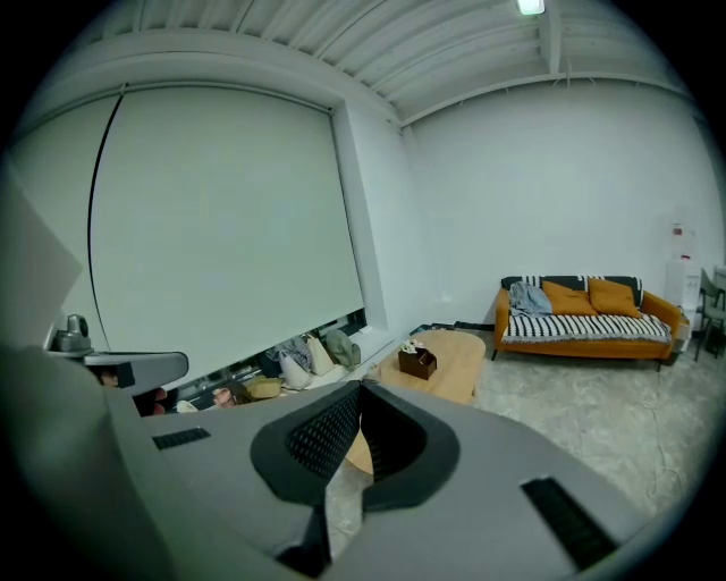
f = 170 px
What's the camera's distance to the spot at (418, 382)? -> Roughly 710 mm.
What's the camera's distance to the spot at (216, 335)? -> Roughly 749 mm.
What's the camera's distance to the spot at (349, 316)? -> Roughly 1710 mm.
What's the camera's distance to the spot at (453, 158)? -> Roughly 1518 mm.
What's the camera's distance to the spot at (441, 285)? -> Roughly 2028 mm.
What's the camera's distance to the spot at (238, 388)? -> Roughly 682 mm.
